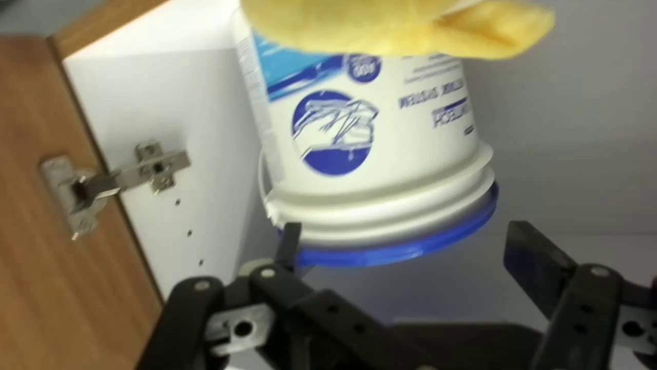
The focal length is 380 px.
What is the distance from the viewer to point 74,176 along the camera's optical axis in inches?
10.43

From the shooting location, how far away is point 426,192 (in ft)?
0.79

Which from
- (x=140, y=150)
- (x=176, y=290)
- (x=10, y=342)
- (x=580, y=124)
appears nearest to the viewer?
(x=176, y=290)

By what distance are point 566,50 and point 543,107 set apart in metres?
0.06

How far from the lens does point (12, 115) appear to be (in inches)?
9.41

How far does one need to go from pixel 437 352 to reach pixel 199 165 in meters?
0.32

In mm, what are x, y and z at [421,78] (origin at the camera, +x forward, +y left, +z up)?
(238, -58, 67)

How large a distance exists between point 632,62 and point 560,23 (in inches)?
2.91

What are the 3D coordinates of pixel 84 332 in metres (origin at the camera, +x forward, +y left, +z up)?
(0.259, 0.169, -0.101)

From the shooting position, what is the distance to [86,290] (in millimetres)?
265

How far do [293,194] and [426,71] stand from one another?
0.12m

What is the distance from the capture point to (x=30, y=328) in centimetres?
23.1

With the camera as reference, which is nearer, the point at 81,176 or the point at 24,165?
the point at 24,165

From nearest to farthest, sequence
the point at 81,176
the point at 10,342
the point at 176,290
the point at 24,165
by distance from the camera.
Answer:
1. the point at 176,290
2. the point at 10,342
3. the point at 24,165
4. the point at 81,176

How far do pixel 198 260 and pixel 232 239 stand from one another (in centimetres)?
4.6

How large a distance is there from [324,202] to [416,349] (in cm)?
18.4

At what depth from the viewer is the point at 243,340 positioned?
11.5cm

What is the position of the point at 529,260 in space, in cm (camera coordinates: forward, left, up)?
(14.0, -7.4, -2.8)

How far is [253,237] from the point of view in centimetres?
41.8

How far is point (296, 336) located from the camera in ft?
0.31

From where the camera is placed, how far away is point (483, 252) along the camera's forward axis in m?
0.45

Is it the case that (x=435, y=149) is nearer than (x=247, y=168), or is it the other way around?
(x=435, y=149)
